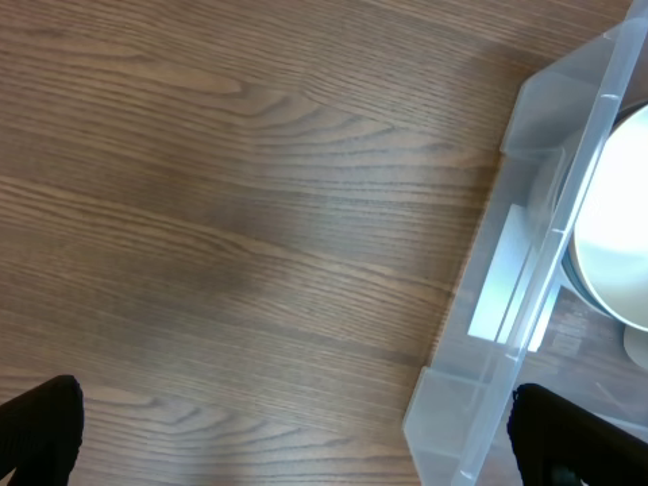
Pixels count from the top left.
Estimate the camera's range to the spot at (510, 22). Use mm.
377 millimeters, roughly.
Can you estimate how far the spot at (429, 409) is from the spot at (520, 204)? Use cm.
About 20.1 centimeters, straight-line.
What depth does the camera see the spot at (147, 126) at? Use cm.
The camera is 35.2 centimeters from the spot at (147, 126).
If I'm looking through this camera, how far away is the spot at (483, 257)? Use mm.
399 millimeters.
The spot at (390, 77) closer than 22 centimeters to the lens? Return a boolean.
false
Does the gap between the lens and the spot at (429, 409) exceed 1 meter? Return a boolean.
false
